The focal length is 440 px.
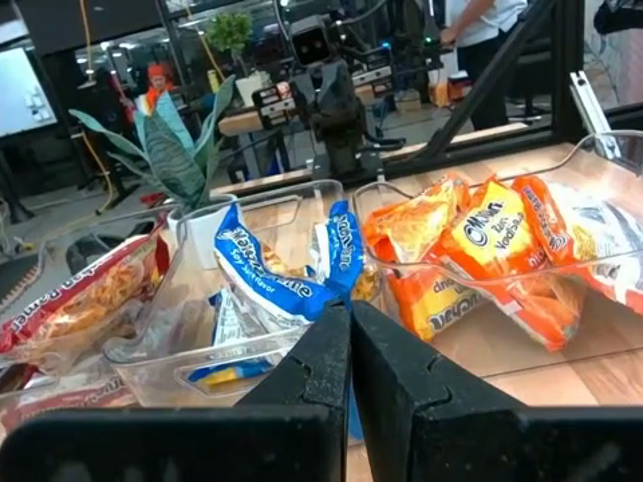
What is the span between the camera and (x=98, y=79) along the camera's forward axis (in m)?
4.137

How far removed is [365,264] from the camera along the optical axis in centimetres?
30.0

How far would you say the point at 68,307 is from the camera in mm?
298

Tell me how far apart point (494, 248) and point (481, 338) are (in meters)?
0.081

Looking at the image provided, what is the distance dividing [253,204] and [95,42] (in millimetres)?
4503

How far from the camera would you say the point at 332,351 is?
0.248 feet

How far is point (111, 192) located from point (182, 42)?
1.760m

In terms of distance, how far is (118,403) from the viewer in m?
0.340

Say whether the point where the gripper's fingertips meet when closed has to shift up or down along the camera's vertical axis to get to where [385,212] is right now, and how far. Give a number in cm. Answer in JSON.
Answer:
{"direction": "up", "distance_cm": 4.4}

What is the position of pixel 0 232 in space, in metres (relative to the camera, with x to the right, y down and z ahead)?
(-3.163, -0.085, 4.123)

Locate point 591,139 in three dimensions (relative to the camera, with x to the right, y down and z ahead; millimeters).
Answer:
(411, -154, 672)

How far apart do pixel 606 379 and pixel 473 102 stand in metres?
0.520

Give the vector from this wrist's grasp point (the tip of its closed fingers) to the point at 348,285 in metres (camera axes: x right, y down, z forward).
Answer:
(0.011, 0.010, 0.177)

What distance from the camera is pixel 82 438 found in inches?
1.35

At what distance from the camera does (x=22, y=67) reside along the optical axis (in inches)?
172.91

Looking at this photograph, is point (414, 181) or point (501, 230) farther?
point (414, 181)

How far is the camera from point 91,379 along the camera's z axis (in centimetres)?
33.5

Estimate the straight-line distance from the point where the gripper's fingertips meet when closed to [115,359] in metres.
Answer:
0.268

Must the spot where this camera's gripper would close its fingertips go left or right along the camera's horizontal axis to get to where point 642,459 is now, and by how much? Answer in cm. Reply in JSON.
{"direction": "right", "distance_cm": 2.0}

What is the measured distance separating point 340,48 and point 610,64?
3575 mm

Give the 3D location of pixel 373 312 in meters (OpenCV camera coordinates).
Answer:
(0.011, 0.016, 0.097)

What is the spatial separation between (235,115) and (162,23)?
108.70 inches

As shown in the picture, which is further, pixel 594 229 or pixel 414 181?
pixel 414 181

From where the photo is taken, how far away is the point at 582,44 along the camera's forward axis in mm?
673

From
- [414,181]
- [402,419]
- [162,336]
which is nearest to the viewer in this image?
[402,419]

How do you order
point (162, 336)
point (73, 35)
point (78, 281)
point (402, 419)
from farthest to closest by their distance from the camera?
point (73, 35) > point (162, 336) > point (78, 281) > point (402, 419)
